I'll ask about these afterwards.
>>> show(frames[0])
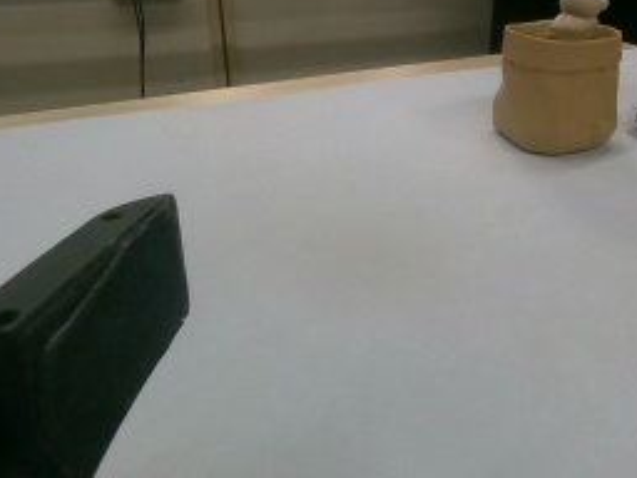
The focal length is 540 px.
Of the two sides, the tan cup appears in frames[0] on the right.
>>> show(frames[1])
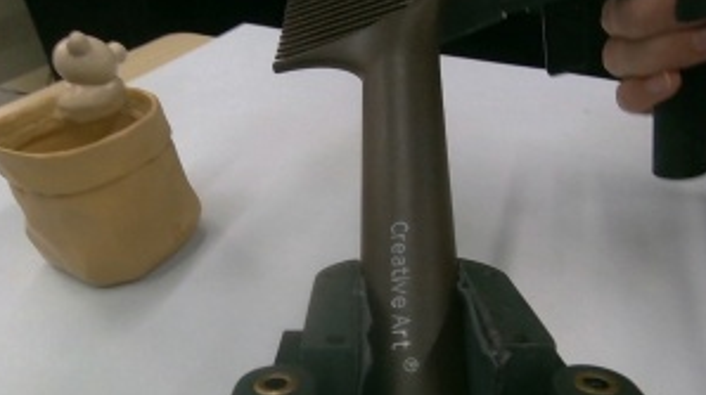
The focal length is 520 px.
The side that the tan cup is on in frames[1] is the left.
